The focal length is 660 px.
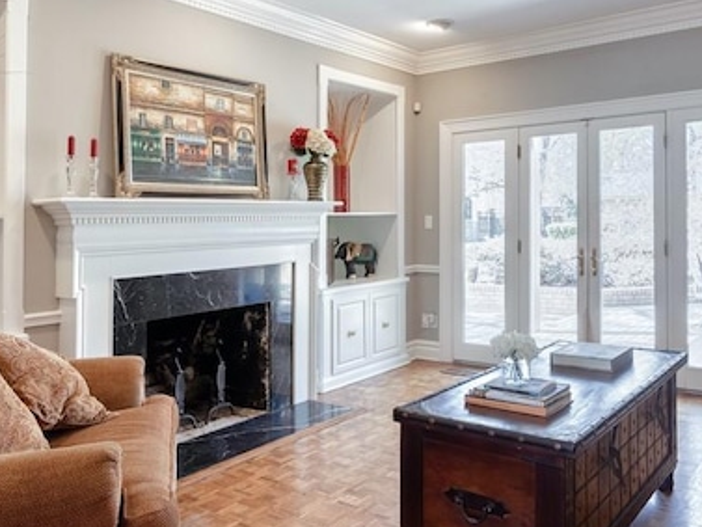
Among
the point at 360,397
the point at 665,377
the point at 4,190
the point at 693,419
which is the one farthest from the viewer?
the point at 360,397

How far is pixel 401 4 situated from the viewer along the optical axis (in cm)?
443

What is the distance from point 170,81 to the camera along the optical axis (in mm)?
3822

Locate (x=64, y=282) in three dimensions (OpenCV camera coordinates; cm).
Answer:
(-135, 9, 330)

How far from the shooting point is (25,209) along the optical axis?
10.7ft

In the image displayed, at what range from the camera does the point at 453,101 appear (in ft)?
18.3

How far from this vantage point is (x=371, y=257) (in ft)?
18.5

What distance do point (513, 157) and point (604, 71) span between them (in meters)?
0.91

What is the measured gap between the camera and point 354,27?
492 cm

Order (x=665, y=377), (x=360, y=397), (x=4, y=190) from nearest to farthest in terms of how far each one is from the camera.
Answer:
1. (x=665, y=377)
2. (x=4, y=190)
3. (x=360, y=397)

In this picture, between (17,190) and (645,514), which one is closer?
(645,514)

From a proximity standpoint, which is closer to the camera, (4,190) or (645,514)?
(645,514)

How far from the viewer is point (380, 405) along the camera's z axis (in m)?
4.39

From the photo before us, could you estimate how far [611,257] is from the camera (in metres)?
4.68

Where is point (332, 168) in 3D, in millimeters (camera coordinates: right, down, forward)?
(-130, -727, 5187)

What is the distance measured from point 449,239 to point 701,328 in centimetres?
209

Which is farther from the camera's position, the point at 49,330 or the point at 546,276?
the point at 546,276

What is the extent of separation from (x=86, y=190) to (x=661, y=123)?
3.65 metres

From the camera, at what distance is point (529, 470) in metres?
1.86

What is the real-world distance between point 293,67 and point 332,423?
2.40m

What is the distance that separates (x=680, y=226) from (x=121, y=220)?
351cm

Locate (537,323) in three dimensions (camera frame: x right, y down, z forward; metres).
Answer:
(1.47, 0.47, 5.08)

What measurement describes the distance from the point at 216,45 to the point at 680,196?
3168 millimetres
